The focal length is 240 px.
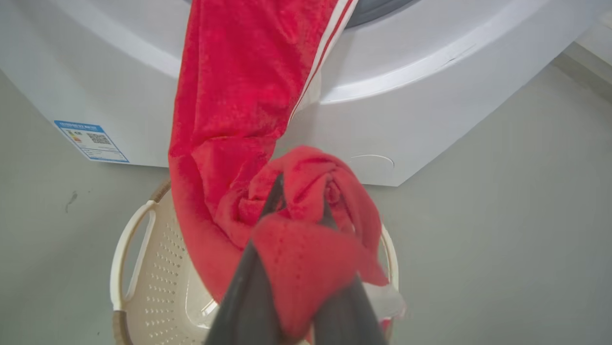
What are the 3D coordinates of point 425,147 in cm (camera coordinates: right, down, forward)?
(19.1, -4.1, 38.7)

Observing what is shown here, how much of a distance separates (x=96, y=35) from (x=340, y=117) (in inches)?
10.85

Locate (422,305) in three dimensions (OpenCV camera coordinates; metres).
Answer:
(0.211, 0.242, 0.442)

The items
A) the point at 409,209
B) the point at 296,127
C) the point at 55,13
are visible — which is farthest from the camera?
the point at 409,209

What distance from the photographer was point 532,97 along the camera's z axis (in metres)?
0.876

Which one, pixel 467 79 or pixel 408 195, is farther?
pixel 408 195

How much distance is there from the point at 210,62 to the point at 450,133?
336mm

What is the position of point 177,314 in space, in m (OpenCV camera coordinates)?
(-0.186, 0.207, 0.346)

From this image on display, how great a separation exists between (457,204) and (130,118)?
0.666 m

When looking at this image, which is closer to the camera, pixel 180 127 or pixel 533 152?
pixel 180 127

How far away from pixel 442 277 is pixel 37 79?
0.698 metres

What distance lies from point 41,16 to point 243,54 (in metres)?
0.193

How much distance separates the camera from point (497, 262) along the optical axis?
1.687ft

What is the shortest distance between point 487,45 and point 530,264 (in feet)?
1.801

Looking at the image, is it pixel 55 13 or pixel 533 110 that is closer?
pixel 55 13

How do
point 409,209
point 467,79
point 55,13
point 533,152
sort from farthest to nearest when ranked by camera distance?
1. point 533,152
2. point 409,209
3. point 467,79
4. point 55,13

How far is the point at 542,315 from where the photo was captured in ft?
1.550

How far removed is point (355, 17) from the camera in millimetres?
226

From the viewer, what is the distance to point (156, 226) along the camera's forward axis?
0.974ft

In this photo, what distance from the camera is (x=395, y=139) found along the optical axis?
14.46 inches

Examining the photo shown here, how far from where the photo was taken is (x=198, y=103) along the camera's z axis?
213mm

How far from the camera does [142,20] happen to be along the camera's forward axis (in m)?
0.225

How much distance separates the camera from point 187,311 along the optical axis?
35.9 cm
